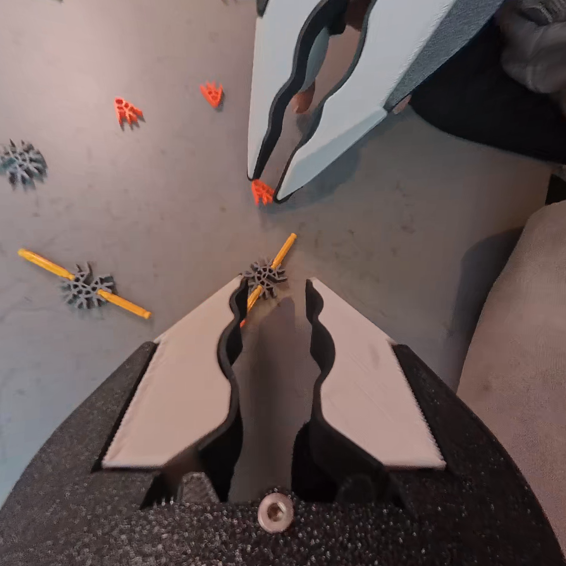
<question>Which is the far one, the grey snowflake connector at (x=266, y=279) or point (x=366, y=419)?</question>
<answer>The grey snowflake connector at (x=266, y=279), it's more distant.</answer>
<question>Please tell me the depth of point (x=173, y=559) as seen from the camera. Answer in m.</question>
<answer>I'd say 0.042 m.</answer>
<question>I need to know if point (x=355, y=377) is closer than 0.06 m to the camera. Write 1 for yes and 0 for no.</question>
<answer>0</answer>
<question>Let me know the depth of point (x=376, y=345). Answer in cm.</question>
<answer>9.4 cm or so.</answer>
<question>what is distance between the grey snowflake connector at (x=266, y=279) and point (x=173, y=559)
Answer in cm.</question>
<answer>About 13.8 cm, straight-line.</answer>
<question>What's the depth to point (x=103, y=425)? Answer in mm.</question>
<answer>Point (x=103, y=425) sits about 67 mm away.</answer>
